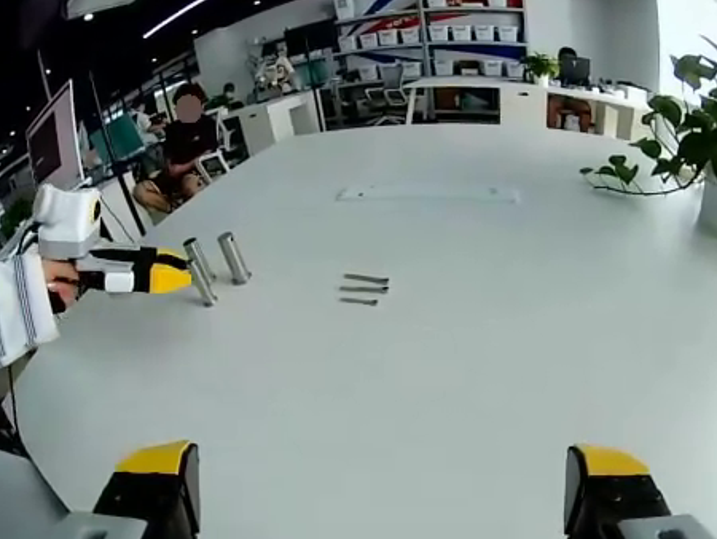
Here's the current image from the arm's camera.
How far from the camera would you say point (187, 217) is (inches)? Roughly 26.0 inches.
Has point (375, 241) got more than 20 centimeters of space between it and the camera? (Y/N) Y
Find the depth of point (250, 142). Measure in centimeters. 343.8 centimeters.
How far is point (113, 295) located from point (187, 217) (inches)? I'd say 10.3 inches.
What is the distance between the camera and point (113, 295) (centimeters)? It's 45.1 centimeters away.
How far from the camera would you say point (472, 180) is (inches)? The camera is 21.8 inches from point (472, 180).
